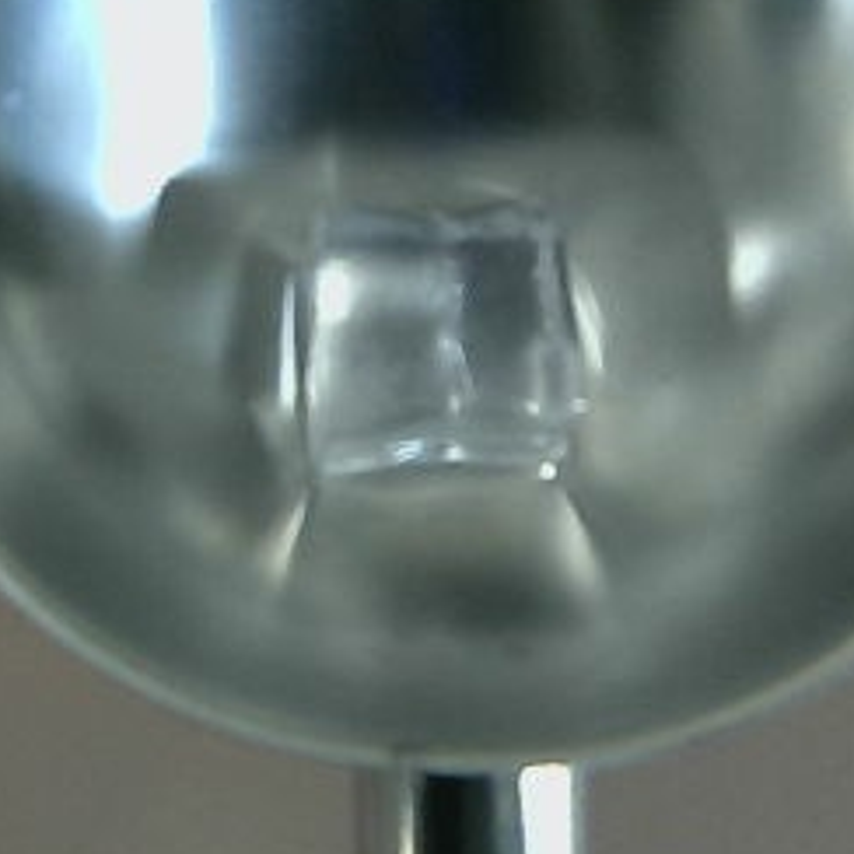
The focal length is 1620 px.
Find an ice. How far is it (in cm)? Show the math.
Position in the image: (435, 337)
Endpoints: (288, 345), (575, 340)
Size in pixels = √((575 - 288)² + (345 - 340)²) = 287 px
Real size ≈ 2.6 cm
Depth = focal length · real size / size in pixels = 1620 · 2.6 / 287 = 14.7 cm
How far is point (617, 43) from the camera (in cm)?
15.7
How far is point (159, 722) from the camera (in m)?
0.340
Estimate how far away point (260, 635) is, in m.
0.129
